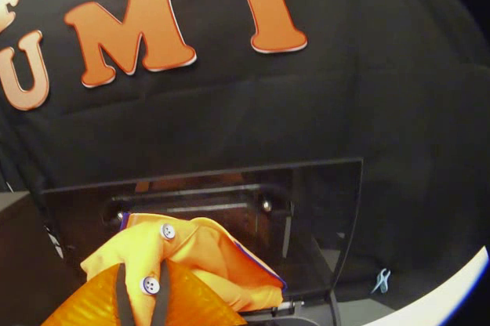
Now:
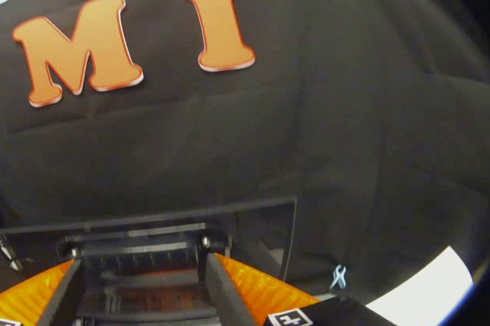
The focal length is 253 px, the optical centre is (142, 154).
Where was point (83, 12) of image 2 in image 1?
out of view
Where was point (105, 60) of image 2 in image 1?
[158, 42]
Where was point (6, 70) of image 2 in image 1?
[59, 53]
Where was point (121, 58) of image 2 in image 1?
[174, 39]
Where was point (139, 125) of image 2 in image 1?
[194, 106]
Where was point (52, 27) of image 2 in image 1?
[103, 11]
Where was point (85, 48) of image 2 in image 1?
[137, 30]
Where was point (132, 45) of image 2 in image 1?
[184, 27]
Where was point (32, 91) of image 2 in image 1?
[85, 72]
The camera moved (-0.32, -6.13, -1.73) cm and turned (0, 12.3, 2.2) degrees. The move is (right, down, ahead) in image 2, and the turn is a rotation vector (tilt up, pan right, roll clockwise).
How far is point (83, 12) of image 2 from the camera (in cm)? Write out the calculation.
Match in image 1: out of view, so can't triangulate
Depth ≈ 61.8 cm
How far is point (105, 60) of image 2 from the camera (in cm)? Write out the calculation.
Match in image 1: (158, 42)
Lens distortion: too large to triangulate
Depth ≈ 66.5 cm
